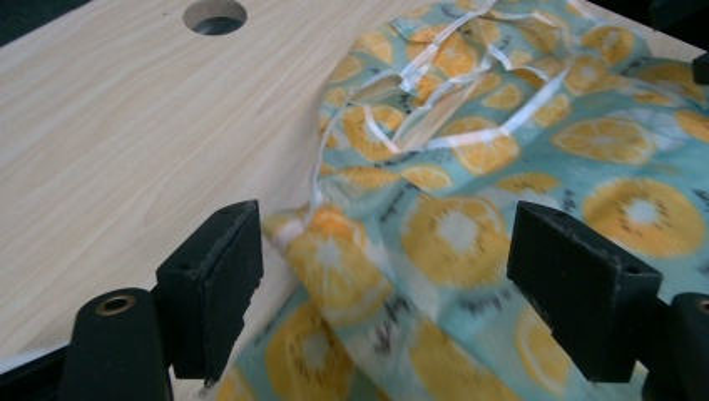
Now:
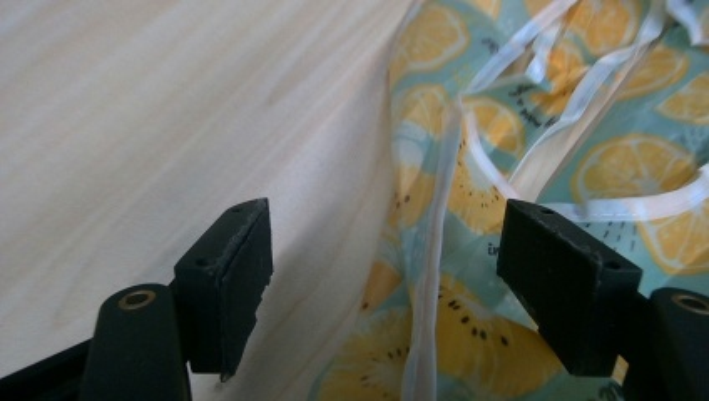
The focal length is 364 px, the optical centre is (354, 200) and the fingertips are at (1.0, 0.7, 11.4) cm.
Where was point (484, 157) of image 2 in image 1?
[376, 128]
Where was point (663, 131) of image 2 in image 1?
[484, 113]
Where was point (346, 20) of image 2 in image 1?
[302, 70]
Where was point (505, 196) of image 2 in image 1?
[389, 147]
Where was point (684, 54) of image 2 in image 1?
[501, 75]
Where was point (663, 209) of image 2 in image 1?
[464, 141]
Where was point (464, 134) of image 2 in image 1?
[363, 115]
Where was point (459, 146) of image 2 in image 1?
[360, 120]
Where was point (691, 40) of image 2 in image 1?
[505, 68]
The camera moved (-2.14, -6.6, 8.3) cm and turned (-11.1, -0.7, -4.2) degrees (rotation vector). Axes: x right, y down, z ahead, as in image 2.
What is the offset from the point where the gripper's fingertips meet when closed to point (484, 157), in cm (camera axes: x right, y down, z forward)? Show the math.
Match in image 1: (376, 128)
Lens distortion: small
Without the rotation = (376, 128) rotated by (11.1, 0.7, 4.2) degrees = (390, 53)
Parallax in y = 53 - 157 = -104 px
Pixels from centre = 53 - 200 = -147 px
Depth = (focal length × move down - pixels from centre × move ahead) / parallax = (364 × (-6.6) - (-147) × 8.3) / (-104) = (-2402.4 - (-1220.1)) / (-104) = -1182.3 / (-104) = 11.4 cm
Right of the camera = (x - centre x) × depth / focal length = (484 - 354) × 11.4 / 364 = 4.1 cm
Down from the camera = (y - centre y) × depth / focal length = (157 - 200) × 11.4 / 364 = -1.3 cm
From the fingertips = (right, down, depth) - fingertips = (4.1, -1.3, 11.4) - (1.0, 0.7, 11.4) = (3.1, -2.0, 0.0) cm
Between the fingers? no
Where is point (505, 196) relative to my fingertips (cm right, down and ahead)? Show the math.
Match in image 1: (389, 147)
Lens distortion: small
Without the rotation = (389, 147) rotated by (11.1, 0.7, 4.2) degrees = (402, 75)
Parallax in y = 75 - 196 = -121 px
Pixels from centre = 75 - 200 = -125 px
Depth = (focal length × move down - pixels from centre × move ahead) / parallax = (364 × (-6.6) - (-125) × 8.3) / (-121) = (-2402.4 - (-1037.5)) / (-121) = -1364.9 / (-121) = 11.3 cm
Right of the camera = (x - centre x) × depth / focal length = (505 - 354) × 11.3 / 364 = 4.7 cm
Down from the camera = (y - centre y) × depth / focal length = (196 - 200) × 11.3 / 364 = -0.1 cm
From the fingertips = (right, down, depth) - fingertips = (4.7, -0.1, 11.3) - (1.0, 0.7, 11.4) = (3.7, -0.8, -0.1) cm
Between the fingers? maybe
